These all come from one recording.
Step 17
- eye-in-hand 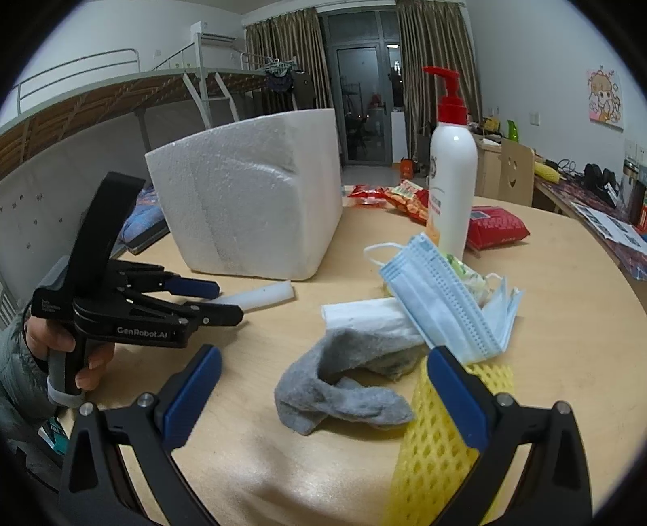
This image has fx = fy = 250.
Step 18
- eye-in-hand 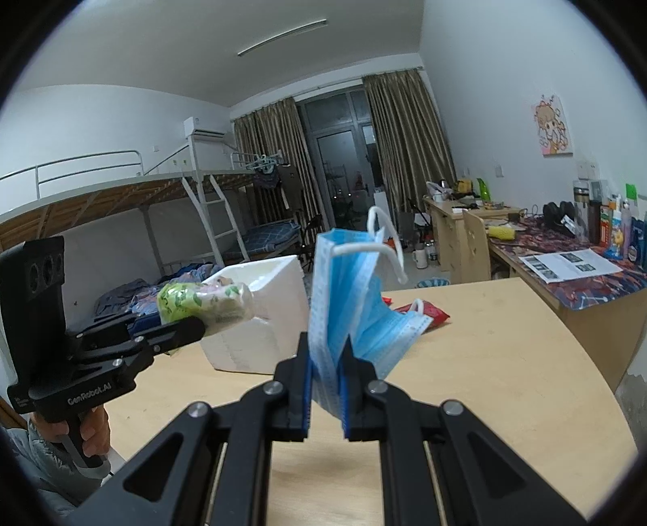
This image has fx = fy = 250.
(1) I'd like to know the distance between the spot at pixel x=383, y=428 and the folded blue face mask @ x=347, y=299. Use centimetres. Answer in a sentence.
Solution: From the spot at pixel x=383, y=428 to the folded blue face mask @ x=347, y=299 it is 5.1 cm.
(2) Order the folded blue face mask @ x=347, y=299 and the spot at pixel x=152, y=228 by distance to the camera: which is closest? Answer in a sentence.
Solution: Of the folded blue face mask @ x=347, y=299 and the spot at pixel x=152, y=228, the camera is closer to the folded blue face mask @ x=347, y=299.
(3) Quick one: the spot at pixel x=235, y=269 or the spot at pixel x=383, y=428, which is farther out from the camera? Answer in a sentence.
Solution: Comparing the spot at pixel x=235, y=269 and the spot at pixel x=383, y=428, the more distant object is the spot at pixel x=235, y=269.
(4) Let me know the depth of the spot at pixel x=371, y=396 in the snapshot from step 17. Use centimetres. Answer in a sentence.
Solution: From the lens, the spot at pixel x=371, y=396 in the snapshot from step 17 is about 10.0 cm away.
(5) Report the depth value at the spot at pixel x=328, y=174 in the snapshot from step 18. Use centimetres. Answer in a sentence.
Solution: The spot at pixel x=328, y=174 in the snapshot from step 18 has a depth from the camera of 369.7 cm.
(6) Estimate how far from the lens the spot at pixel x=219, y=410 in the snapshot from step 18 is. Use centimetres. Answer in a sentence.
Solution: Looking through the camera, the spot at pixel x=219, y=410 in the snapshot from step 18 is about 7.3 cm away.
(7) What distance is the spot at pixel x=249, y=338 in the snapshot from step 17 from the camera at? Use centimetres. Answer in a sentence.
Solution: The z-distance from the camera to the spot at pixel x=249, y=338 in the snapshot from step 17 is 19.4 cm.
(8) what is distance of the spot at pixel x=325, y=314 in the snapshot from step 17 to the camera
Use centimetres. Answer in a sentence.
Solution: The distance between the camera and the spot at pixel x=325, y=314 in the snapshot from step 17 comes out to 17.8 cm.
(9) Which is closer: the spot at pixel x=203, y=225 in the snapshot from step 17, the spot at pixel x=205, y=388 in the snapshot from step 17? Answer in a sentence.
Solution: Between the spot at pixel x=203, y=225 in the snapshot from step 17 and the spot at pixel x=205, y=388 in the snapshot from step 17, the one that comes first in depth is the spot at pixel x=205, y=388 in the snapshot from step 17.
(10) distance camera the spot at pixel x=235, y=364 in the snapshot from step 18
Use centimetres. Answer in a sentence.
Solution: As far as I can tell, the spot at pixel x=235, y=364 in the snapshot from step 18 is 39.6 cm from the camera.
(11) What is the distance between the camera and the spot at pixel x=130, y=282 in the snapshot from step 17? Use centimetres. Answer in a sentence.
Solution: The camera sees the spot at pixel x=130, y=282 in the snapshot from step 17 at a depth of 17.4 cm.
